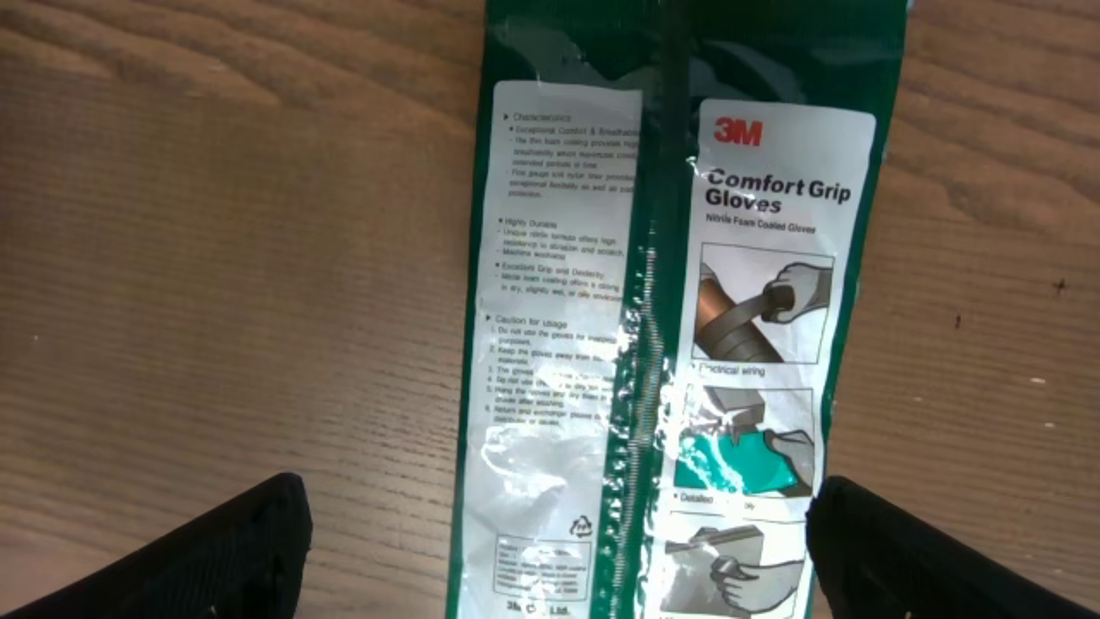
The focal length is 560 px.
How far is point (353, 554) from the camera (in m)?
0.215
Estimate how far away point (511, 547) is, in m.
0.202
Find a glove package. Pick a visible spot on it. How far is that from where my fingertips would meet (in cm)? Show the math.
Where the fingertips would meet: at (548, 507), depth ≈ 9.5 cm
Glove package: at (684, 117), depth ≈ 18.0 cm
Ahead = object depth − fingertip depth = 18.0 − 9.5 = 8.5 cm
Right of the fingertips ≈ 4.3 cm
Down from the fingertips ≈ -9.6 cm
Total distance = √(ahead² + right² + down²) = √(8.5² + 4.3² + (-9.6)²) = 13.5 cm
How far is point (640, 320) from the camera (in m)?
0.187
